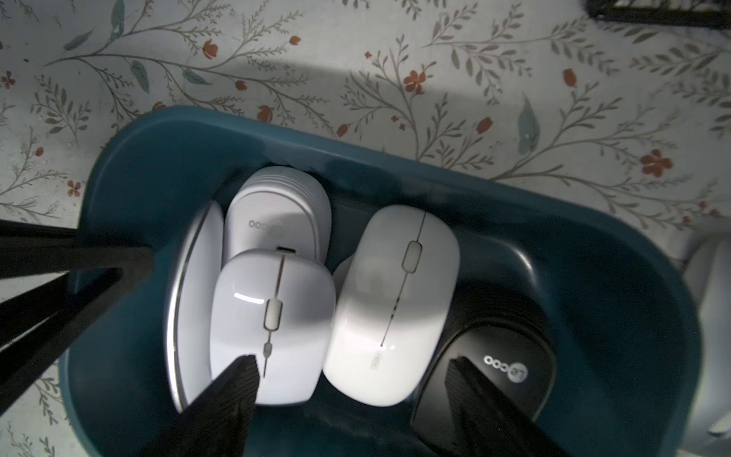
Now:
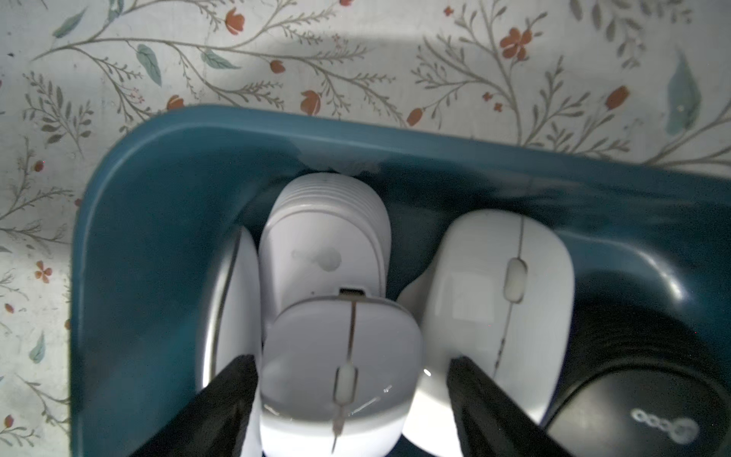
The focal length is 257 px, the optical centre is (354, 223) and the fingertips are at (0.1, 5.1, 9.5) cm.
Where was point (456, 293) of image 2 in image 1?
[368, 263]
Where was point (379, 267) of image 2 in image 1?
[315, 239]
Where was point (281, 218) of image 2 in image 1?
[244, 196]
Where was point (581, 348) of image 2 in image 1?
[458, 311]
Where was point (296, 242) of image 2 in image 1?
[253, 214]
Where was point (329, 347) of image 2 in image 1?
[262, 286]
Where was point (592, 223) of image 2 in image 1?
[474, 221]
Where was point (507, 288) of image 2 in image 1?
[405, 262]
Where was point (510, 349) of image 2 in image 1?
[402, 306]
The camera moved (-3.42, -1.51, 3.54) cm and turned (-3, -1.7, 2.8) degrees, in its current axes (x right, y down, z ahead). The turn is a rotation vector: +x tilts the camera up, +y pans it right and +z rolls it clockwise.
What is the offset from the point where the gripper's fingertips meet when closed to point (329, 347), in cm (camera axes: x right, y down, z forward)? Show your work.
In image 1: (262, 286)
Lens distortion: small
Without the rotation = (262, 286) rotated by (3, 1.7, -2.8) degrees = (274, 275)
Parallax in y = 275 - 347 = -72 px
Pixels from centre = 275 - 223 = 52 px
Depth = (focal length * move down - pixels from centre * move ahead) / parallax = (257 * (-1.51) - 52 * 3.54) / (-72) = (-388.07 - 184.08) / (-72) = -572.15 / (-72) = 7.9 cm
Right of the camera: about -0.8 cm
Down from the camera: about 3.6 cm
Offset = (right, down, depth) - fingertips = (-0.8, 3.6, 7.9) - (0.1, 5.1, 9.5) = (-0.9, -1.5, -1.6) cm
Between the fingers? no
